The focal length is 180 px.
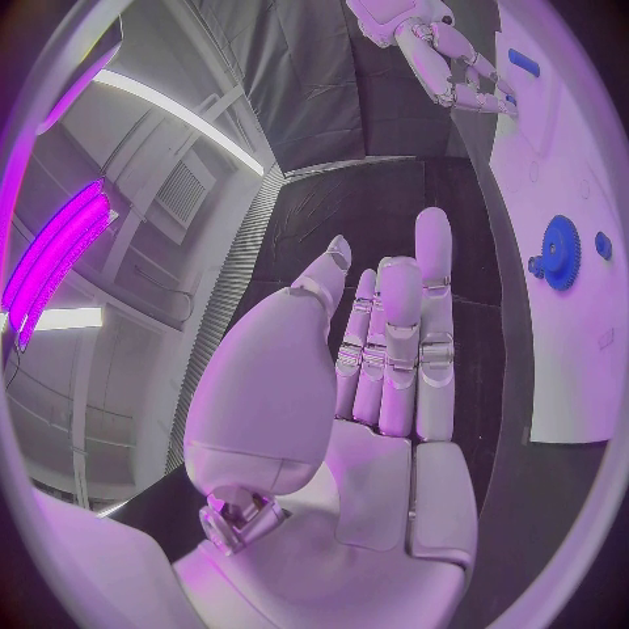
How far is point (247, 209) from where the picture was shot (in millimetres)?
1545

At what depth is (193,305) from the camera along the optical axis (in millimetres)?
1279

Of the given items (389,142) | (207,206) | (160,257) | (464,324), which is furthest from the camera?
(207,206)

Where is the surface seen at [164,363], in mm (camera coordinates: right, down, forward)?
(-1280, 319, 1137)

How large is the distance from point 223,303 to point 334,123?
1.257 m

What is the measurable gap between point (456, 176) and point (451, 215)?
1.115ft

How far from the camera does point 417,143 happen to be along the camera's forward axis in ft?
2.960

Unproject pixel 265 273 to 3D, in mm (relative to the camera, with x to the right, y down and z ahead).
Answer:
(-319, -212, 1050)

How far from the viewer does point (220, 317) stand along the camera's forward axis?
1107 millimetres

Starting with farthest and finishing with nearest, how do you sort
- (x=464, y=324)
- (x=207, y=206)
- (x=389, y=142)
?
(x=207, y=206) → (x=389, y=142) → (x=464, y=324)

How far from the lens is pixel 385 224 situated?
852mm

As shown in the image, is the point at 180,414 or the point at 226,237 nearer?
the point at 180,414

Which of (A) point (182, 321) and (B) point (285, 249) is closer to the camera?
(B) point (285, 249)

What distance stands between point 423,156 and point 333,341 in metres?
1.237

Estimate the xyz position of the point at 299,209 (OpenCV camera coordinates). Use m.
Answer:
(-0.122, -0.588, 1.127)

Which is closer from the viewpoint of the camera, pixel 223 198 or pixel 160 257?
pixel 160 257

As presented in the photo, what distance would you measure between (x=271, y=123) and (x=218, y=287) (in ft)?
3.524

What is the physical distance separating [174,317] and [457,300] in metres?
2.001

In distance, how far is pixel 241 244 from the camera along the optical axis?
1277mm

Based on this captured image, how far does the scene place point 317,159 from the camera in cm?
116.3

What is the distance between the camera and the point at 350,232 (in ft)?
2.994

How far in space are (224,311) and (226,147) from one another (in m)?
1.167

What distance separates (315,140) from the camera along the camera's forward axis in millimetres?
1048
